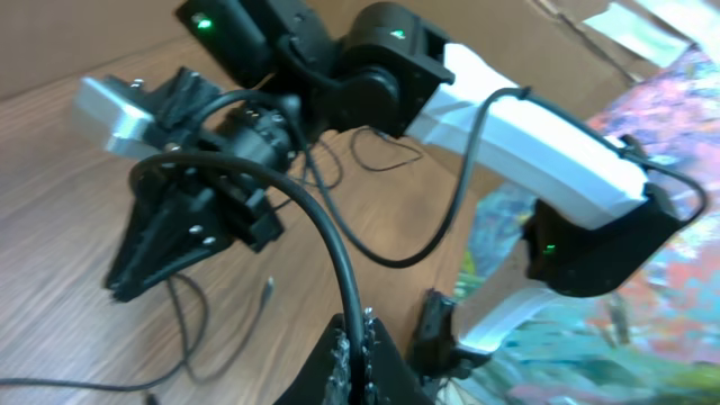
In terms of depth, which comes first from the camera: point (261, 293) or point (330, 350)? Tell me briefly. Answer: It looks like point (330, 350) is nearer.
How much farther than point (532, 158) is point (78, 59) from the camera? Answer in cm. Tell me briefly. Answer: About 33.2 cm.
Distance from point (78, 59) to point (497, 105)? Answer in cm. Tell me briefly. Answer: It comes to 69.1 cm.
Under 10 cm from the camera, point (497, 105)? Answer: No
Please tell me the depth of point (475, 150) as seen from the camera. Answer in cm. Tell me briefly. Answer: The camera is 26.5 cm from point (475, 150).
